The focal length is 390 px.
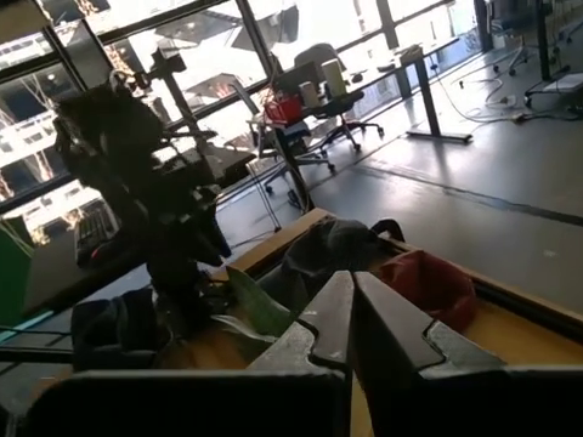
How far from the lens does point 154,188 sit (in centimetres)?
49.0

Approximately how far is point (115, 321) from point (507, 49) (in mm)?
5104

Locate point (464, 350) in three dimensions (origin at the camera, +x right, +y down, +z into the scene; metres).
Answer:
(0.028, 0.021, 0.061)

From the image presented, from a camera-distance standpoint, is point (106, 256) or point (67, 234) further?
point (67, 234)

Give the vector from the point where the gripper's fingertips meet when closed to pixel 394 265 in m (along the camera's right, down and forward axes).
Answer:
(0.154, 0.060, 0.538)

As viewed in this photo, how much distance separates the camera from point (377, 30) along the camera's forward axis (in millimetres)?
4376

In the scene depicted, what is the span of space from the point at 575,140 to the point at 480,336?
2725mm

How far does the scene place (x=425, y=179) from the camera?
115.14 inches

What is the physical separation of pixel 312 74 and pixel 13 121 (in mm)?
2420

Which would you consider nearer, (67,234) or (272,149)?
(67,234)

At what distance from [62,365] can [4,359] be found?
210mm

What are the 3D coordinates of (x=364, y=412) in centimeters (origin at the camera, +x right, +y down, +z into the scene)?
(9.3, 24.3, 48.5)

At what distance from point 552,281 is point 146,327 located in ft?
5.60

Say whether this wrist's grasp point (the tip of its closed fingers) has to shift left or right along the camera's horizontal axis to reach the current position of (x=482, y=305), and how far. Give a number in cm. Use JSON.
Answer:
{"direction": "right", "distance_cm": 27.0}

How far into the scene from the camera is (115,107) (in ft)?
1.46

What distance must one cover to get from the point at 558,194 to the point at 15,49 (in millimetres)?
3990

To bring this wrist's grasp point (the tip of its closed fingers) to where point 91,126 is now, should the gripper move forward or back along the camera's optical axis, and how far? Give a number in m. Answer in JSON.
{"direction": "forward", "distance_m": 0.365}

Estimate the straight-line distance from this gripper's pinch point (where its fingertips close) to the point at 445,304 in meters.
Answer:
0.53

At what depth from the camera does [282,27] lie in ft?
12.97

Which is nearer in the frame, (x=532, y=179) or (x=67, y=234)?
(x=67, y=234)

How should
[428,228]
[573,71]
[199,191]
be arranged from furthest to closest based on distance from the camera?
[573,71] > [428,228] > [199,191]

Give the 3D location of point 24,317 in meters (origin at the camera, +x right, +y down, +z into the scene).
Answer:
(-0.719, 0.268, 1.109)

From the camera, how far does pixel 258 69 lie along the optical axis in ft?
12.87

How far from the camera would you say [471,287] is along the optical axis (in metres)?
0.56

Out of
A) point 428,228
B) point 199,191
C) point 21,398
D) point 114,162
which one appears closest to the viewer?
point 114,162

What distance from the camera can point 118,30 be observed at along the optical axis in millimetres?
3431

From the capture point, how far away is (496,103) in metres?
3.51
